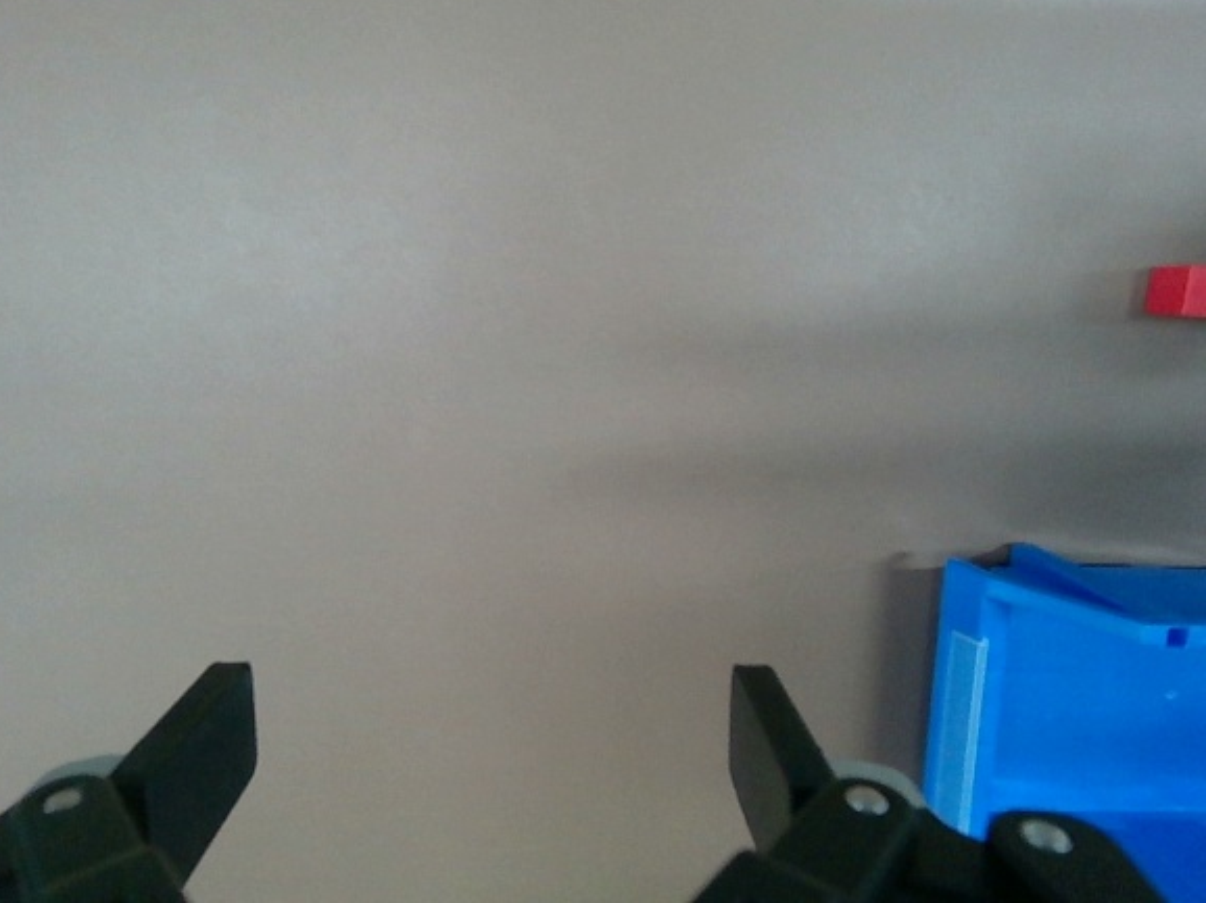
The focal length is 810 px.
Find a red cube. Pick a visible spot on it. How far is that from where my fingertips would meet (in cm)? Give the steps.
Where the fingertips would meet: at (494, 717), depth ≈ 16.4 cm
Red cube: at (1175, 290), depth ≈ 56.9 cm
Forward = object depth - fingertip depth = 56.9 - 16.4 = 40.5 cm
Right of the fingertips ≈ 45.9 cm
Down from the fingertips ≈ -14.8 cm
Straight-line distance = √(forward² + right² + down²) = √(40.5² + 45.9² + (-14.8)²) = 63.0 cm
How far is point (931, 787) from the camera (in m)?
0.619
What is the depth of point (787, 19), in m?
0.550
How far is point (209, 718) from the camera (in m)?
0.131
